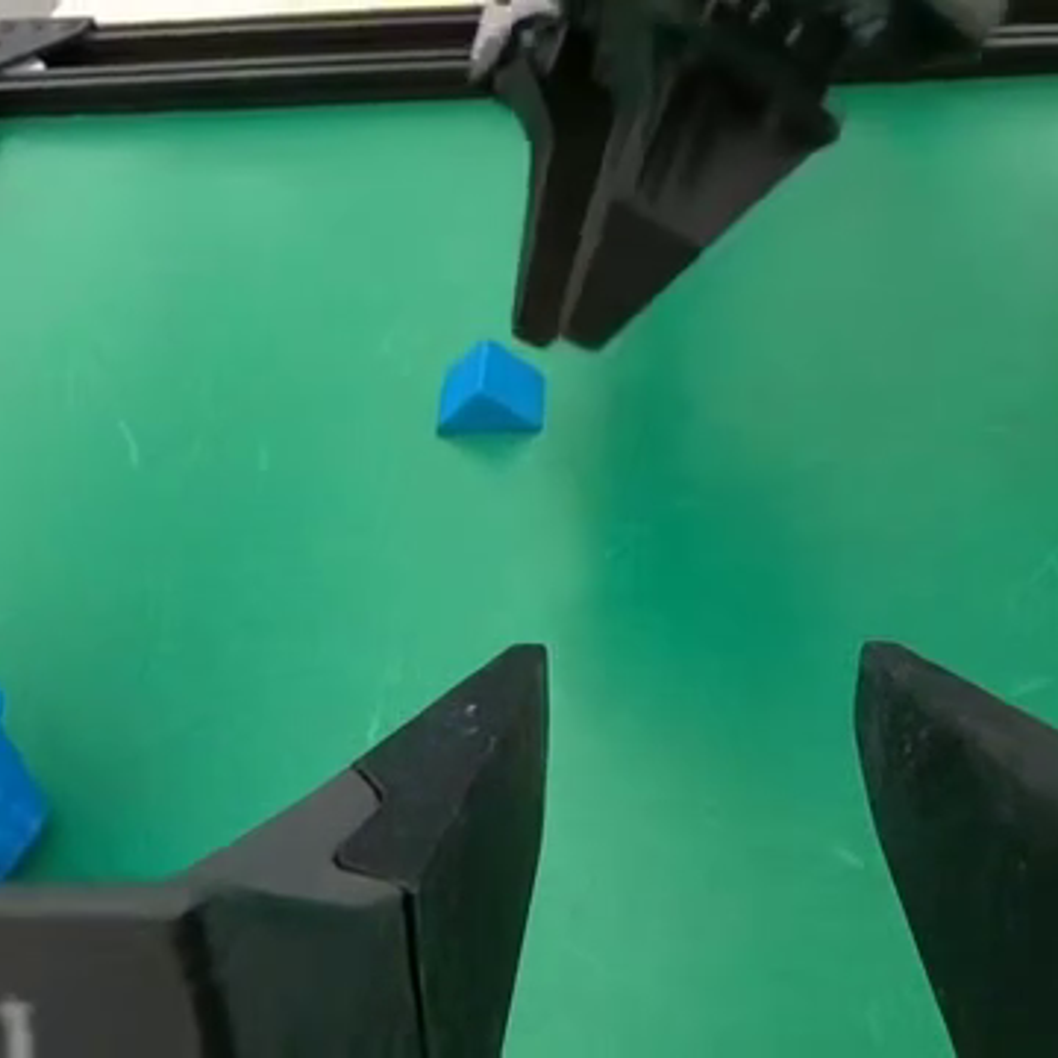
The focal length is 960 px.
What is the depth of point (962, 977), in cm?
8.2
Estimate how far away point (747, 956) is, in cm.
23.9
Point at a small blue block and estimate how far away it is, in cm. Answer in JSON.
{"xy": [495, 395], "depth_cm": 34.8}
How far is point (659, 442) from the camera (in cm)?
34.8
